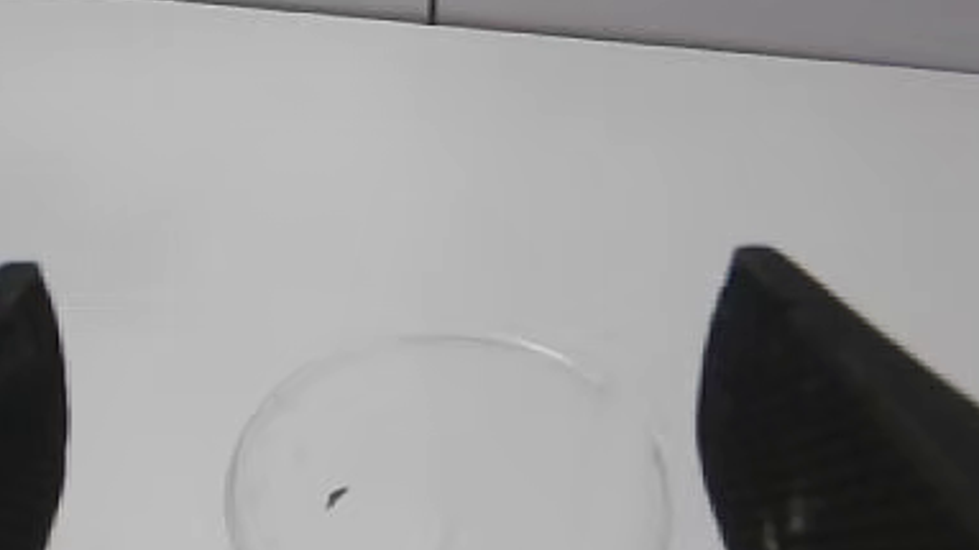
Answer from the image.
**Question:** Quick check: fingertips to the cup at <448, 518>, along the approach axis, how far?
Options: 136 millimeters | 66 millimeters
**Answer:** 136 millimeters

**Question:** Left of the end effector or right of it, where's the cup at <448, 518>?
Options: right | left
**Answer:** right

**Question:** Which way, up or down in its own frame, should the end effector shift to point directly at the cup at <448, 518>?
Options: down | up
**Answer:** down

